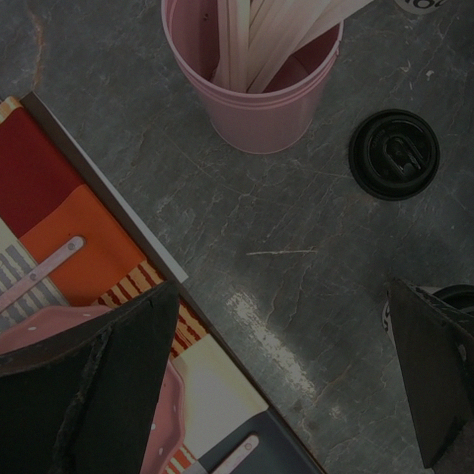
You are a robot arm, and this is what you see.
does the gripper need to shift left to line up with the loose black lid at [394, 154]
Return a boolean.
false

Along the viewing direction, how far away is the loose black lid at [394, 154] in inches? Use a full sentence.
From the viewpoint of this photo, the loose black lid at [394, 154] is 14.5 inches away.

